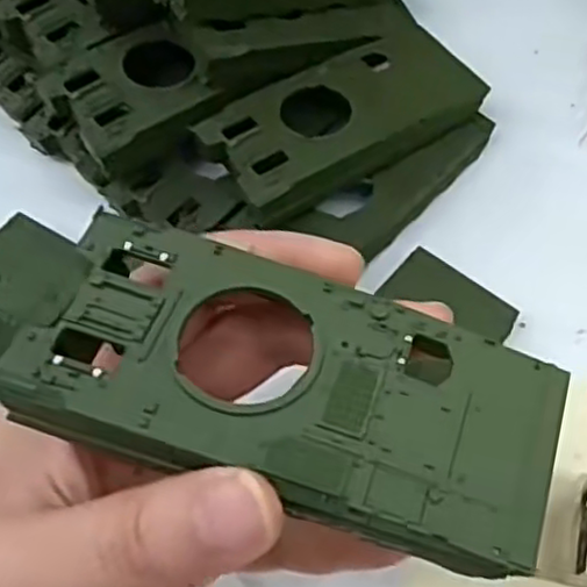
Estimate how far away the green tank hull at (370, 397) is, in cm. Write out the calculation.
Opposite edges: (16, 335), (544, 516)
Physical size ≈ 10.9 cm
Size in the image = √((544 − 16)² + (516 − 335)²) = 558 px
Focal length ≈ 780 px
Depth = focal length × physical size ÷ size in the image = 780 × 10.9 ÷ 558 = 15.2 cm
